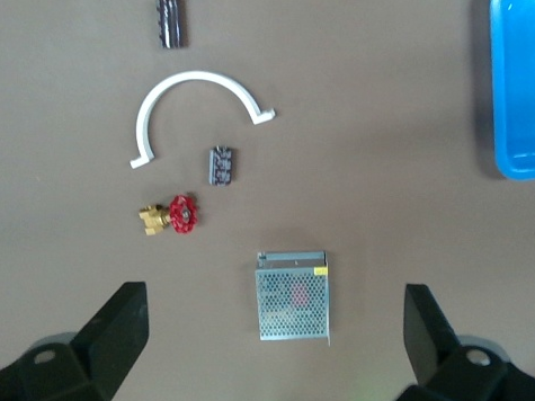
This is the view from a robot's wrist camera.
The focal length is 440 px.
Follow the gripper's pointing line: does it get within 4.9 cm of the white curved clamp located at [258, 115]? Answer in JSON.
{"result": false}
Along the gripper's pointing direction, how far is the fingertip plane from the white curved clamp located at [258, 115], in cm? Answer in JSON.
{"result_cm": 40.6}
